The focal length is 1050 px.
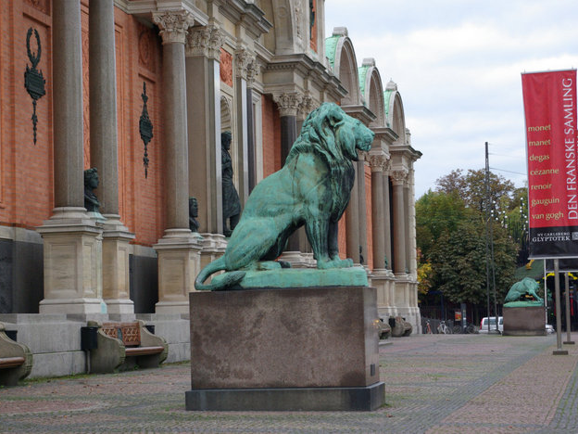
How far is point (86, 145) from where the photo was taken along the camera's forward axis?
2301 centimetres

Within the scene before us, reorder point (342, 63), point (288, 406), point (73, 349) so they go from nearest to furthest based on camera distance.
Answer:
1. point (288, 406)
2. point (73, 349)
3. point (342, 63)

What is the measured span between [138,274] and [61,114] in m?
6.45

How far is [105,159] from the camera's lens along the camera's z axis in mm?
21962

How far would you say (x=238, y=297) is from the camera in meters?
10.6

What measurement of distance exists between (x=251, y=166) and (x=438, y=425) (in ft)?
80.9

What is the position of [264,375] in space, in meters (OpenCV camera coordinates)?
(-0.24, 1.57, 10.47)

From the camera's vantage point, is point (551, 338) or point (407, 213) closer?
point (551, 338)

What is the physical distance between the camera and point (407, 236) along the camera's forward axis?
197ft

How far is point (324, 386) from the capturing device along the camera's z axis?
10.3 metres

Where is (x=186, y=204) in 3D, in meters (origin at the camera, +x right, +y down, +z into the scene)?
(-2.56, -0.31, 26.36)

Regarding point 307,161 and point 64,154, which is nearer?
point 307,161

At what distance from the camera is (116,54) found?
83.1ft

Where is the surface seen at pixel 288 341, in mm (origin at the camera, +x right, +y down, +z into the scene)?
(-5, 1235, 10430)

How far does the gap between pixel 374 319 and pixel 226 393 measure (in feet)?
5.66

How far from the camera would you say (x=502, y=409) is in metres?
10.8

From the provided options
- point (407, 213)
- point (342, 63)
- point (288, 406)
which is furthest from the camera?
point (407, 213)

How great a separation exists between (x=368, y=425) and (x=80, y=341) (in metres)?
9.71

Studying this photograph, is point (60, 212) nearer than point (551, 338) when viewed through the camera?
Yes

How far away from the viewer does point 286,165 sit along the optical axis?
1121cm

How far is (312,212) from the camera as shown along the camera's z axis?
10.9 m

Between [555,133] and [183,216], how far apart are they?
9.21 m

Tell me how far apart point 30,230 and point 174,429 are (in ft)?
40.3
